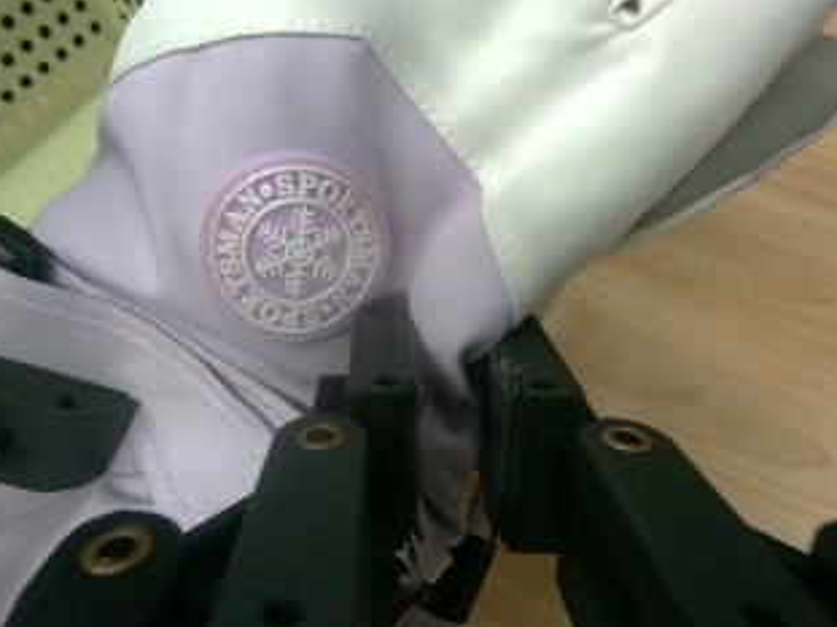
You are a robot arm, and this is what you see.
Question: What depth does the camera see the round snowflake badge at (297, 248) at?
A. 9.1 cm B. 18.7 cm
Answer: A

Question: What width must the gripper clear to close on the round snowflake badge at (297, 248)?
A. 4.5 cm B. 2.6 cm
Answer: B

